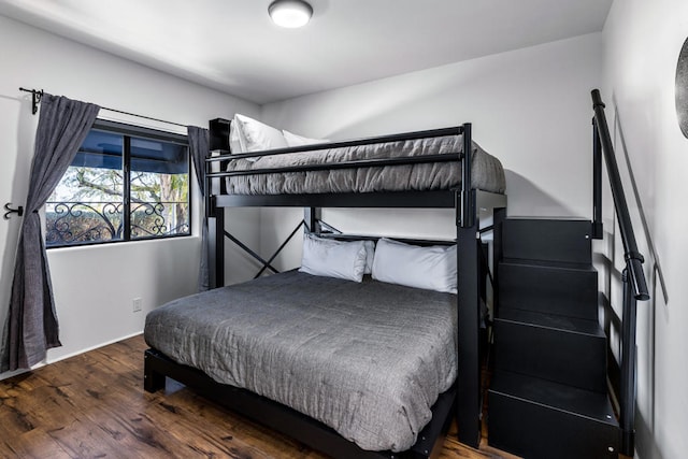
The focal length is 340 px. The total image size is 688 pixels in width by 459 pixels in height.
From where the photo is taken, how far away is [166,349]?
204 centimetres

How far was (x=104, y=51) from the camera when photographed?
9.20 ft

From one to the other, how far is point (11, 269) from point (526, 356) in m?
3.36

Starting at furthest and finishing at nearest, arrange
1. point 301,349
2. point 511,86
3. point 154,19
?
point 511,86
point 154,19
point 301,349

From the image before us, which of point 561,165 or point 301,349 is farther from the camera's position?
point 561,165

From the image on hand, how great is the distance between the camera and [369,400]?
1.33m

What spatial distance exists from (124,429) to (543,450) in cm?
210

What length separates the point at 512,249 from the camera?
7.27 ft

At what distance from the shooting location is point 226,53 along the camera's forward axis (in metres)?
2.85

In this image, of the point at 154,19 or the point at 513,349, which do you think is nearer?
the point at 513,349

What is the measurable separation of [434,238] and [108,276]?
289cm

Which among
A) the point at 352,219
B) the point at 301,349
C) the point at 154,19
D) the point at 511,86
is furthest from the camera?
the point at 352,219

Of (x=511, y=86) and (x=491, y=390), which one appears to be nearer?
(x=491, y=390)

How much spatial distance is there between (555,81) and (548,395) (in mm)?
2292

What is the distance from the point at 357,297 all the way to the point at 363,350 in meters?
0.87

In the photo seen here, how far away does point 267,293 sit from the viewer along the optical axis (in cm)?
245

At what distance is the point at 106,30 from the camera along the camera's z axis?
2482 mm

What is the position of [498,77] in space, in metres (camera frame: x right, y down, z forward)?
(1.29, -1.27, 2.87)

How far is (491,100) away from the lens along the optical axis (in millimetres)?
2904

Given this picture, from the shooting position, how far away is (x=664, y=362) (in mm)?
1280

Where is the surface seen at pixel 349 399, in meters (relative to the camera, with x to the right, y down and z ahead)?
(0.02, 0.68, 1.38)

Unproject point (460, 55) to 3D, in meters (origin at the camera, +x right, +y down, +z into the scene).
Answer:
(0.98, -1.47, 2.89)

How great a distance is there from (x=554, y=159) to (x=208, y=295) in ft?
9.11
